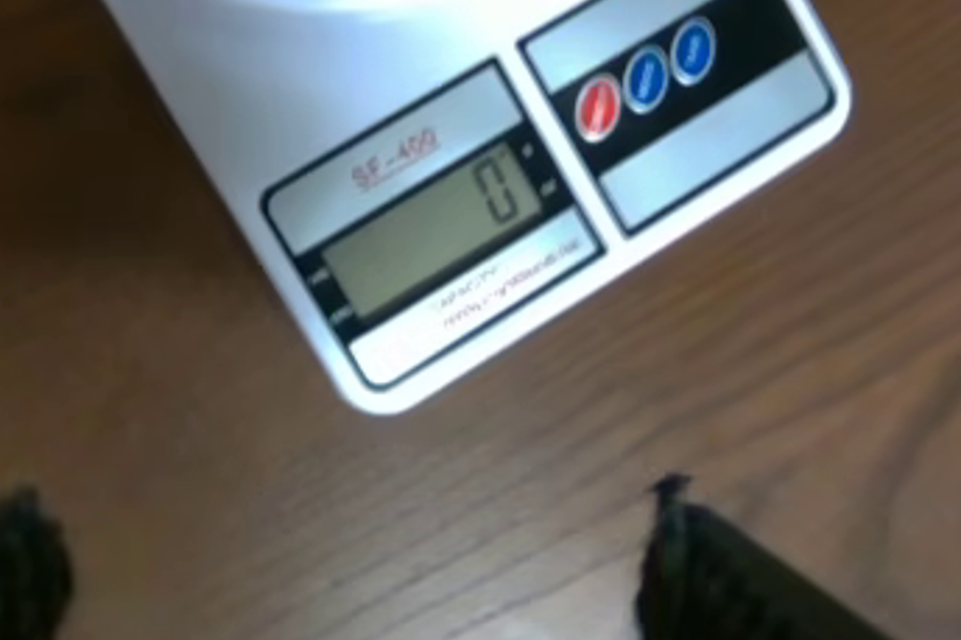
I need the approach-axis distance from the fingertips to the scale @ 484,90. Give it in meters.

0.14

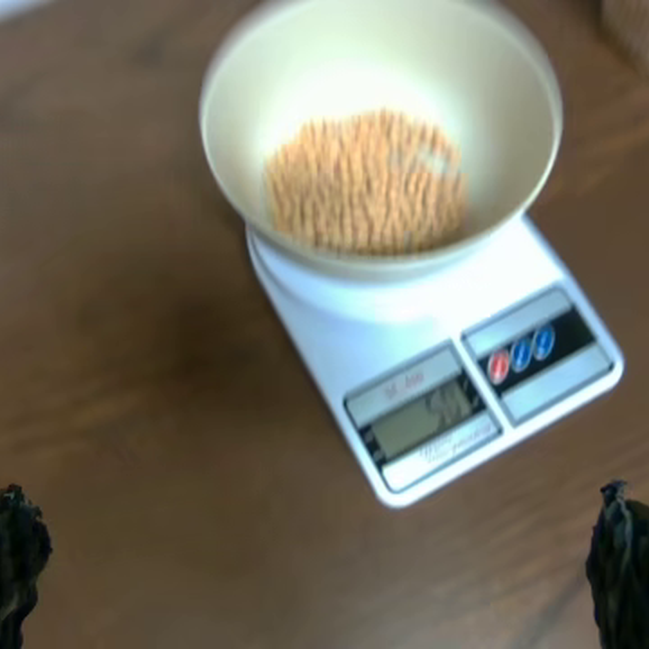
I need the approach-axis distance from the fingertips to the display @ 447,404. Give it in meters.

0.18

